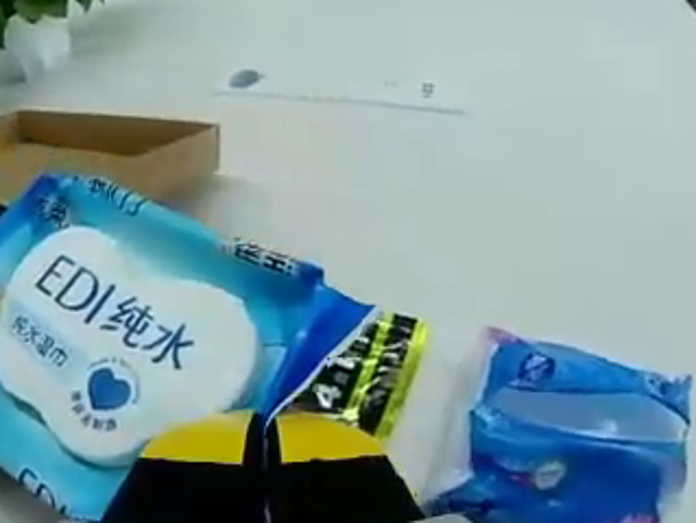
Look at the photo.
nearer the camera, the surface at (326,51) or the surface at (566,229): the surface at (566,229)
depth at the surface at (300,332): 136 millimetres
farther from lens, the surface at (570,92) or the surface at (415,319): the surface at (570,92)
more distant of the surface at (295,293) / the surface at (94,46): the surface at (94,46)
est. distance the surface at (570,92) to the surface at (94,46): 750 millimetres
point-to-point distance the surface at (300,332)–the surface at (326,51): 476 millimetres
